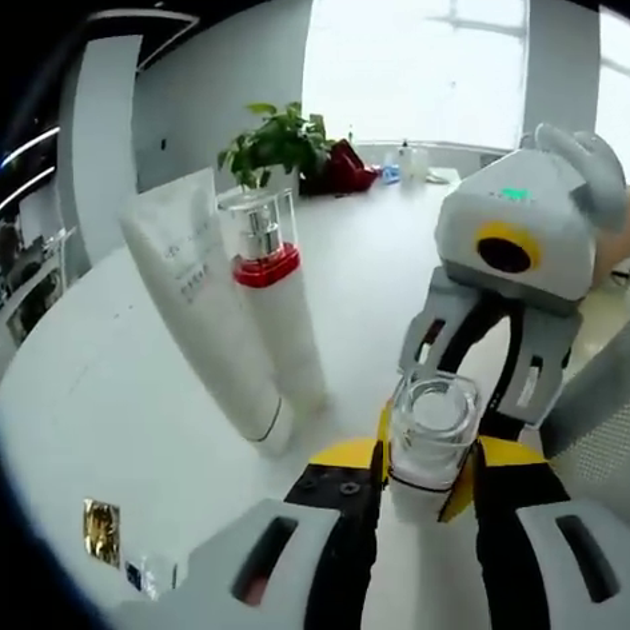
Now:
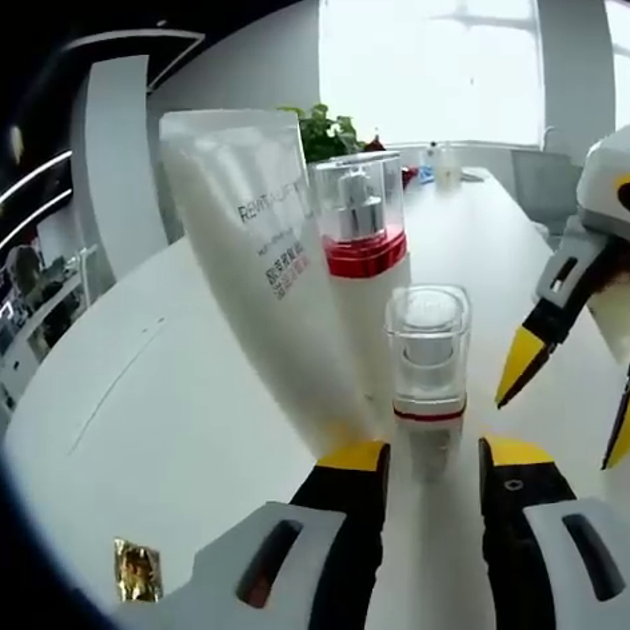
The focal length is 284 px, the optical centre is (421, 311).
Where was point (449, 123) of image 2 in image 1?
[424, 124]
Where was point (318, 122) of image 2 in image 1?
[290, 120]
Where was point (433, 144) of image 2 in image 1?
[404, 144]
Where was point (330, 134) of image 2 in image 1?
[299, 133]
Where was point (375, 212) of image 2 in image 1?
[271, 238]
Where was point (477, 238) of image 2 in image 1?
[422, 242]
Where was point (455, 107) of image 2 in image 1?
[433, 108]
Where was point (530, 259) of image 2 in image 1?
hidden
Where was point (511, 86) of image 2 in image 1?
[491, 90]
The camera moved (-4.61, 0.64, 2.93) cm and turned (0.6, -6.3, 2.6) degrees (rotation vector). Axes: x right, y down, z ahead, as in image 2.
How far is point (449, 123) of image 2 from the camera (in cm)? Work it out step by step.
Match in image 1: (424, 124)
Lens distortion: too large to triangulate
Depth by eye ~ 188.5 cm
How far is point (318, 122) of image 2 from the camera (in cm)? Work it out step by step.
Match in image 1: (290, 120)
Lens distortion: too large to triangulate
Depth by eye ~ 66.7 cm
